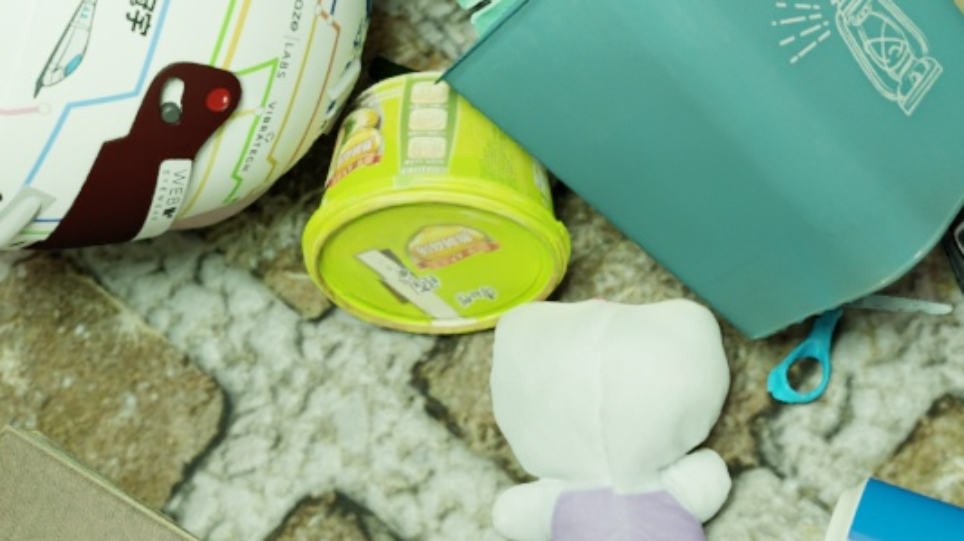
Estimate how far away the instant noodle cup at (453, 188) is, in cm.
92.7
